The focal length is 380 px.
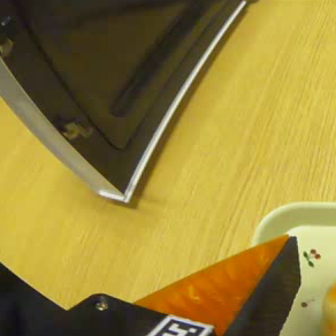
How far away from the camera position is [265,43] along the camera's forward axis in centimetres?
38.4

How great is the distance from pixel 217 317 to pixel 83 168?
0.203 meters

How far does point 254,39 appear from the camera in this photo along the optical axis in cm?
39.8

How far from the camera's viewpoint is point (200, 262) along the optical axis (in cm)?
26.1

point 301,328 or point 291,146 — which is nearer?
point 301,328

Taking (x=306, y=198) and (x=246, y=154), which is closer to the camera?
(x=306, y=198)

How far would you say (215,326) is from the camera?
0.101 m

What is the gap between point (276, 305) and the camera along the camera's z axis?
0.124 meters

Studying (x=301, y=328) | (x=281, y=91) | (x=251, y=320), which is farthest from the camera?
(x=281, y=91)

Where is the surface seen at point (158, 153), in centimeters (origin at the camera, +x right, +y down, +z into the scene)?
(-0.9, -1.4, 35.0)

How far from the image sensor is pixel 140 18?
0.996 feet

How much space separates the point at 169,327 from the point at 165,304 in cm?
2.1

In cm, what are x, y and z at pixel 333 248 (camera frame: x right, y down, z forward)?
(9.6, 5.9, 21.5)

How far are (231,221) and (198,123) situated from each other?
0.397 ft

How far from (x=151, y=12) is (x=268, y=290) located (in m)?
0.281

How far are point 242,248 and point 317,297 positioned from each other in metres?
0.064

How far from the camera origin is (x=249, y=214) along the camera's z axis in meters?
0.263

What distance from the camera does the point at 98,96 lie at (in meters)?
0.278

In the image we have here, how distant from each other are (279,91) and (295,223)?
154mm

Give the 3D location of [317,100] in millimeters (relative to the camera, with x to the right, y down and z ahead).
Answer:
(127, -66, 295)

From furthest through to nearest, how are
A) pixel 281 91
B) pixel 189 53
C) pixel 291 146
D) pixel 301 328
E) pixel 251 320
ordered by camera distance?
pixel 189 53
pixel 281 91
pixel 291 146
pixel 301 328
pixel 251 320

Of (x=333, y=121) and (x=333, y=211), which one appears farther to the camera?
(x=333, y=121)

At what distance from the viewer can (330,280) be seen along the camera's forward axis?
206mm
